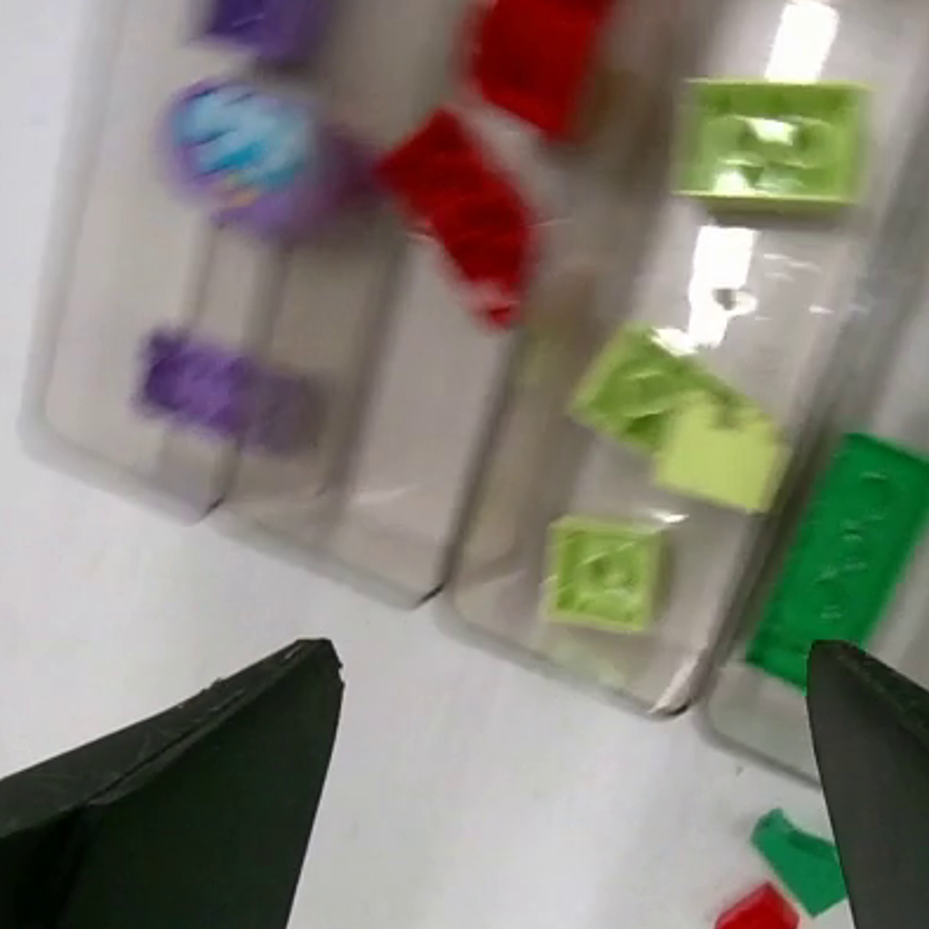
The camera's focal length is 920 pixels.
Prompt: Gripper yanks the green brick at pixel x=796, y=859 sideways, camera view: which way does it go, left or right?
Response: left

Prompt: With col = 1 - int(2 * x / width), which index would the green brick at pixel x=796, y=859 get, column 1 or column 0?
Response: column 0

